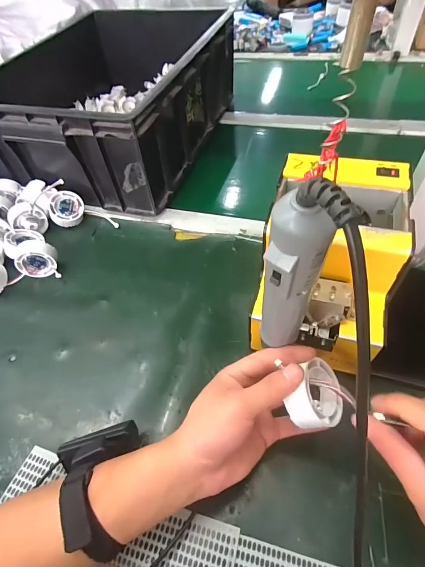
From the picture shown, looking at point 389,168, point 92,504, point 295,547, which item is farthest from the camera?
point 389,168

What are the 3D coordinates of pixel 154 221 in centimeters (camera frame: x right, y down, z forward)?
(-9.8, -10.2, 54.3)

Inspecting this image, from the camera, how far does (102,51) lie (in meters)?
0.783

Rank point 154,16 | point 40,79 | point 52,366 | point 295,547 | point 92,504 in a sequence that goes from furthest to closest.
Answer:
point 154,16 > point 40,79 > point 52,366 > point 295,547 > point 92,504

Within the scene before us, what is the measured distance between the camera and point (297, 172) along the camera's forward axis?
0.350m

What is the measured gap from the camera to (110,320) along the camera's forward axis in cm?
42.7

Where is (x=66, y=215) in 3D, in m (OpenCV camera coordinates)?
(-0.243, -0.112, 0.536)

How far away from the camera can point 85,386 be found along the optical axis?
1.237 ft

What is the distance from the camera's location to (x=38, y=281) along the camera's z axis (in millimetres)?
490

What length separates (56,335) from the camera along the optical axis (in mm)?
422

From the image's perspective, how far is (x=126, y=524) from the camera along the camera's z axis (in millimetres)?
243

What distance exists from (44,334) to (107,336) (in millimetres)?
86

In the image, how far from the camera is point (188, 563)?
0.273 metres

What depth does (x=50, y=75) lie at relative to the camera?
0.703m

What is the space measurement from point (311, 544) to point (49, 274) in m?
0.462

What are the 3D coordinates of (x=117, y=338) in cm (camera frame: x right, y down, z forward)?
(-12.1, 6.9, 41.0)

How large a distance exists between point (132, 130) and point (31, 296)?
0.902 feet

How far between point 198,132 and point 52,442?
584 millimetres

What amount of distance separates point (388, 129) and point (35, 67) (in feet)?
2.397

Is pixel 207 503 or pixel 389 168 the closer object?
pixel 207 503

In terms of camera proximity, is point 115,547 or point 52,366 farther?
point 52,366

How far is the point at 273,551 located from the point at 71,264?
1.447ft

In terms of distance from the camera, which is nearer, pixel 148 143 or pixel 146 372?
pixel 146 372
